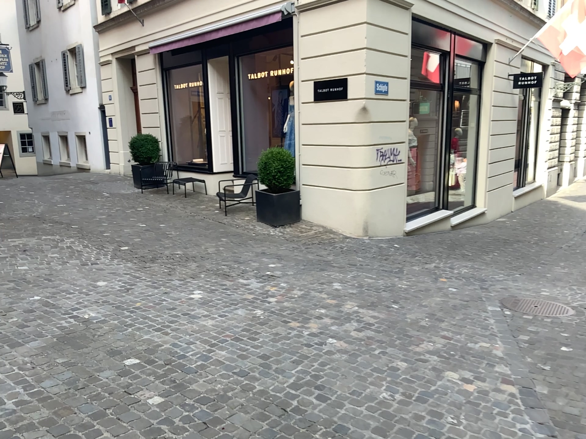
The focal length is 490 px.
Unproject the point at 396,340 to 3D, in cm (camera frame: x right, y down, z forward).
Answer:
(87, 98, 396)

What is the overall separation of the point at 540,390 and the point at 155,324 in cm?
284

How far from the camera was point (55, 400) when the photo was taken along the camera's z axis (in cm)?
271

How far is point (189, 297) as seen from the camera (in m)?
4.76

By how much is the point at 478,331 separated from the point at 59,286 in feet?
13.1

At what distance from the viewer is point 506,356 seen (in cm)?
375

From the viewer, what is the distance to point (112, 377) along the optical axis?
3.03m

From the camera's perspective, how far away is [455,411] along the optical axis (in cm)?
287

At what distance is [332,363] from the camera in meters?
3.43

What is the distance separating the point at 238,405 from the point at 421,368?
4.56ft

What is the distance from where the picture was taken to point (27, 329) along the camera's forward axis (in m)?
3.71

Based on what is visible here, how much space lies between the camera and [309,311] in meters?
4.55

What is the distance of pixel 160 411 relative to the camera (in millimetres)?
2670

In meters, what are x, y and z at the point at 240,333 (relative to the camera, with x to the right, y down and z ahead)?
(-0.38, 0.91, 3.88)

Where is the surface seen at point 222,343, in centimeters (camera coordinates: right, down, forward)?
(-50, 93, 368)
